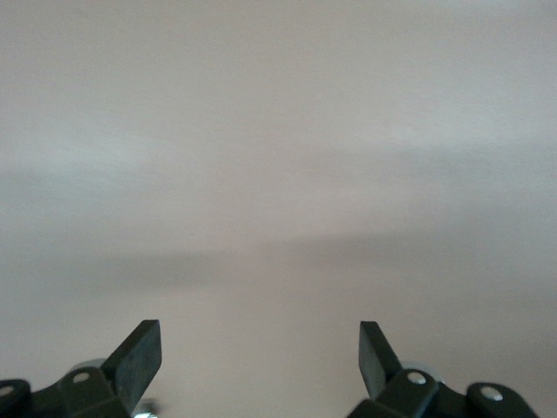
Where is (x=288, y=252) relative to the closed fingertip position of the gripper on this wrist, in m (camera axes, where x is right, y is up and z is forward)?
(0.017, 0.024, 0.162)

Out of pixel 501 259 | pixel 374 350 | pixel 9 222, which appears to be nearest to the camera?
pixel 374 350

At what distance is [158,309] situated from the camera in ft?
1.07

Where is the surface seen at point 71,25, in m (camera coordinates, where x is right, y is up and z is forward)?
(-0.179, 0.160, 0.286)

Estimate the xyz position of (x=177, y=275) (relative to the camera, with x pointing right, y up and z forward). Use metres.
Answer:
(-0.099, -0.060, 0.324)

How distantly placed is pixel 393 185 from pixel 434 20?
15.2 cm

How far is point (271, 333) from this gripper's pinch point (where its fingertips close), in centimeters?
18.3

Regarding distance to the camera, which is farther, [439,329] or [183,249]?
[439,329]

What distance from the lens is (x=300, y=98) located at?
306mm

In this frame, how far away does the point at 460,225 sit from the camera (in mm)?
332

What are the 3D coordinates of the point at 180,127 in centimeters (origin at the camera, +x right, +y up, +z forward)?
(-9.1, 7.7, 30.3)

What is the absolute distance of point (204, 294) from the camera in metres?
0.33

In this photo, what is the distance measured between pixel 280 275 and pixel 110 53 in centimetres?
25.2

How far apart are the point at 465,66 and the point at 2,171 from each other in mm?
432

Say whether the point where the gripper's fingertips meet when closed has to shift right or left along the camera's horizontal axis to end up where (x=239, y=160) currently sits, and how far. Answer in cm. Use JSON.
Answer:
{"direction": "left", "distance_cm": 2.8}

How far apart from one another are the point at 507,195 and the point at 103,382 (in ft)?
1.20

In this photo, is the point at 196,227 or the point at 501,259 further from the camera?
the point at 501,259

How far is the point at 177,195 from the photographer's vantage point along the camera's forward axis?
1.024 ft

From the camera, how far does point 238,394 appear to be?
346 millimetres

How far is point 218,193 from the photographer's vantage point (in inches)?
12.36

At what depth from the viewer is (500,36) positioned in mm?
306

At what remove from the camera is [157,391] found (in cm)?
34.0

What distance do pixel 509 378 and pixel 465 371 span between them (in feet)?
0.17

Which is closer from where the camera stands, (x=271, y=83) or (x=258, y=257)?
(x=271, y=83)

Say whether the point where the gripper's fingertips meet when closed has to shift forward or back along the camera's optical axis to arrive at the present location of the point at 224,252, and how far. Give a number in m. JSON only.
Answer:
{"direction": "forward", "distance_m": 0.158}

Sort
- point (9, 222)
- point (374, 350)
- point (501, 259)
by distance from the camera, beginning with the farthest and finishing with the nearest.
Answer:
point (501, 259) > point (9, 222) > point (374, 350)

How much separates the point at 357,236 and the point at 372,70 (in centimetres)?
15.5
